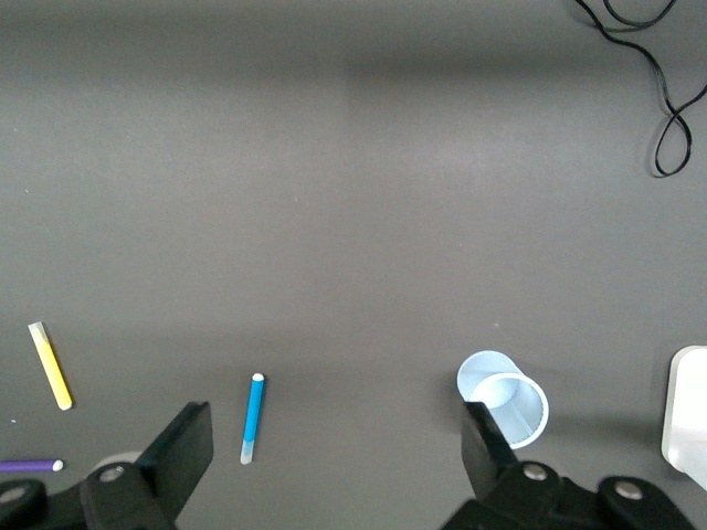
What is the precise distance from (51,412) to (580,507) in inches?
29.37

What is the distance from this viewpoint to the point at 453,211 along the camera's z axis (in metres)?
0.540

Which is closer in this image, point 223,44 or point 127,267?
point 223,44

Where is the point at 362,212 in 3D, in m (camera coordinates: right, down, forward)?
(0.008, -0.069, 0.548)

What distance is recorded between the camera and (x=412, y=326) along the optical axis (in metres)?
0.565

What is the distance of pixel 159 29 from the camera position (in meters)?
0.533

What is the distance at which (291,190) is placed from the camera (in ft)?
1.807

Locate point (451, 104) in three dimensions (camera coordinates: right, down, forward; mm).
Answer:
(116, -199, 522)

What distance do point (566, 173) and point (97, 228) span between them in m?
0.616

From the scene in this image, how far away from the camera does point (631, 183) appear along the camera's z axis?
20.45 inches

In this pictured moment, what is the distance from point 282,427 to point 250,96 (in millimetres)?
448

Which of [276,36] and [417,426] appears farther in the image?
[417,426]

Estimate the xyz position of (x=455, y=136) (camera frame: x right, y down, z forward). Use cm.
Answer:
(12.3, -16.1, 52.7)

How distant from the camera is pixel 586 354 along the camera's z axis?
554 millimetres

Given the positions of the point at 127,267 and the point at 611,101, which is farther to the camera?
the point at 127,267

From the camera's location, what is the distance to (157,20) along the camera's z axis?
532 millimetres

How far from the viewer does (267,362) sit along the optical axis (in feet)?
1.930

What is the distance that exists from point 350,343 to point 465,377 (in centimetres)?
15.6

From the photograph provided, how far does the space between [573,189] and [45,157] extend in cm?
68.9

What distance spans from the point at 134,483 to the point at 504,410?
51.3 cm

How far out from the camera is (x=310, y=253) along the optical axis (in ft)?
1.840
